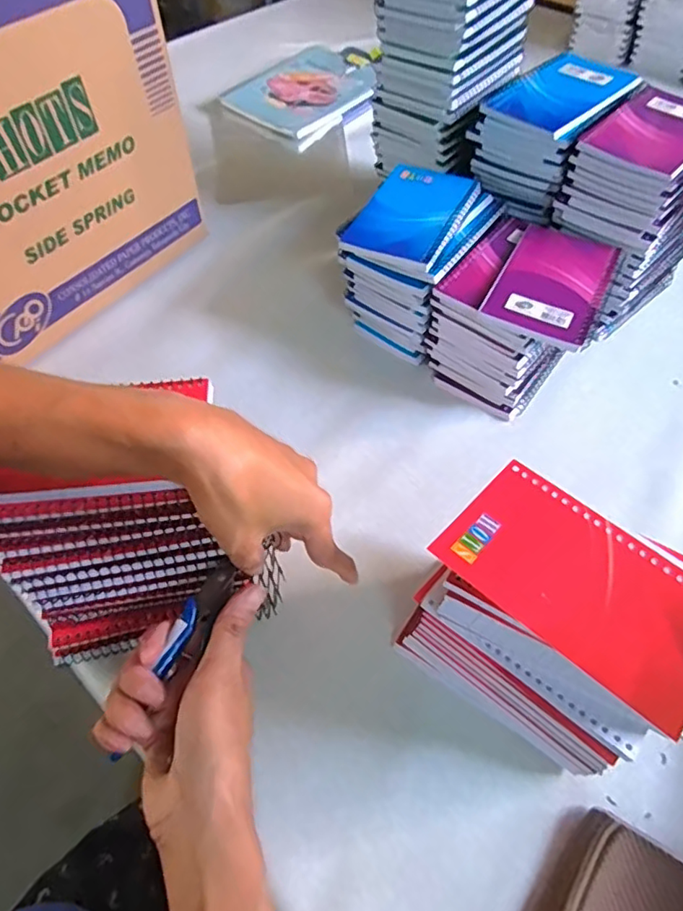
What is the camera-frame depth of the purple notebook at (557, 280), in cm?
46.8
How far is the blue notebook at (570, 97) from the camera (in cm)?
51.8
